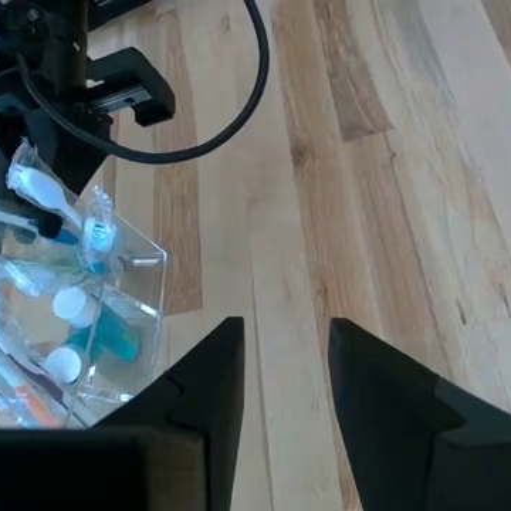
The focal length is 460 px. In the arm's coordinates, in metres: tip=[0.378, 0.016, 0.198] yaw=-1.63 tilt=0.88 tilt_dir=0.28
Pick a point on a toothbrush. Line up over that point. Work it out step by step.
Toothbrush: at (39, 185)
Spot straight below the gripper: (384, 425)
Offset right in the image ≈ -0.136 m
Offset up in the image ≈ 0.101 m
Image right, in the arm's axes = (cos(yaw), sin(yaw)) = (cos(-1.63), sin(-1.63)) = (-0.059, -0.998)
Image up, in the arm's axes = (-sin(yaw), cos(yaw)) = (0.998, -0.059)
Move = offset right × image right + offset up × image up = -0.136 × (-0.059, -0.998) + 0.101 × (0.998, -0.059) = (0.109, 0.130) m
New position = tip + move = (0.378, 0.016) + (0.109, 0.130) = (0.487, 0.146) m
Length of the move = √(0.109² + 0.130²) = 0.170 m
Lined up already (within 0.02 m)? 0.170 ≥ 0.02, so no
